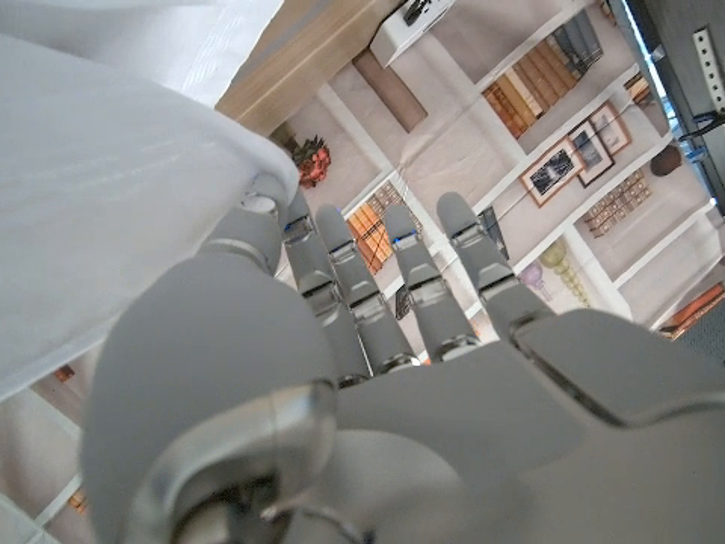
Question: What is the distance between the camera and point <511, 203>? Tell me briefly.
Answer: I'd say 69.0 cm.

Question: Along the viewing direction, how far away is point <635, 139>? Tell me briefly.
Answer: 72.4 cm from the camera.

Question: Tell me the distance between the camera and point <411, 73>. Tell me briefly.
Answer: Estimated at 65.9 cm.

Question: Give me the depth of point <668, 310>. Tell me briefly.
Answer: The depth is 76.2 cm.

Question: What distance is there between point <668, 310> and point <411, 73>? Tell me briefly.
Answer: Looks like 70.6 cm.

Question: How far off is point <722, 218> from whoever took this picture? Tell me briefly.
Answer: Approximately 77.7 cm.

Question: Tell me how far into the scene point <529, 126> sits, measured from the camera. Tell me briefly.
Answer: 69.9 cm, roughly.

